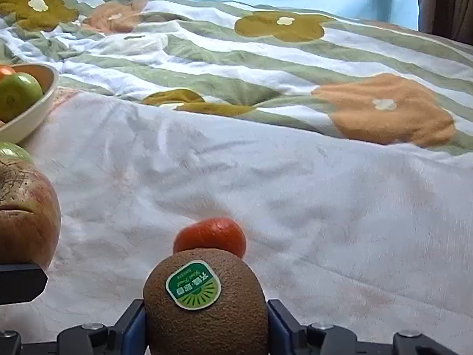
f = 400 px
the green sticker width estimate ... 16 mm
